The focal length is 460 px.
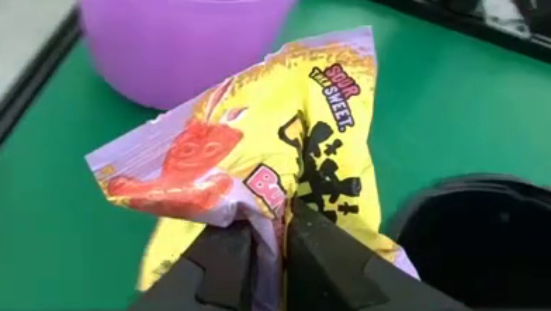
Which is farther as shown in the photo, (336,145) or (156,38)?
(156,38)

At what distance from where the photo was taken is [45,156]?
1.034 feet

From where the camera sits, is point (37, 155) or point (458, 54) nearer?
point (37, 155)

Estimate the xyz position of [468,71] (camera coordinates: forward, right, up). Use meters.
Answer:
(0.514, 0.203, 0.090)

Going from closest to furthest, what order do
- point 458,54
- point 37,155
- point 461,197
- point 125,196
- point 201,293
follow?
point 201,293, point 125,196, point 461,197, point 37,155, point 458,54

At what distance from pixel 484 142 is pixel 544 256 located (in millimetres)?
229

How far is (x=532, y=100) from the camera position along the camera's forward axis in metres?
0.516

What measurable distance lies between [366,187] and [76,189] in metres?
0.254

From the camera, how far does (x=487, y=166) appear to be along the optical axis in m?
0.441

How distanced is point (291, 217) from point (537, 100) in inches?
19.98

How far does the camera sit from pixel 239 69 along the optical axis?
0.329m

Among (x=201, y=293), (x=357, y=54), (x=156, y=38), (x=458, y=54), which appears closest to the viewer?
(x=201, y=293)

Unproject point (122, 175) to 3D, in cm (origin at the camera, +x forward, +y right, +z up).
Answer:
(10.6, -3.7, -0.5)

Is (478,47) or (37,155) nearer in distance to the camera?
(37,155)

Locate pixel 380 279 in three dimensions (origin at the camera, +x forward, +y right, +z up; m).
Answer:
(0.070, 0.015, -0.018)

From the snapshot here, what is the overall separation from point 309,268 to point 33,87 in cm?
33.7

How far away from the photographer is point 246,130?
10.4cm

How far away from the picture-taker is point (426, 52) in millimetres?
511

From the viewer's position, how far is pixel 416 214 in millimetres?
216

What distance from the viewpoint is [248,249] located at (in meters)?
0.079

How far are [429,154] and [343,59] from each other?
1.091 ft

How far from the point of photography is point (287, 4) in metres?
0.294

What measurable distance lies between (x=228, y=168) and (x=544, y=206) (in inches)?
7.96
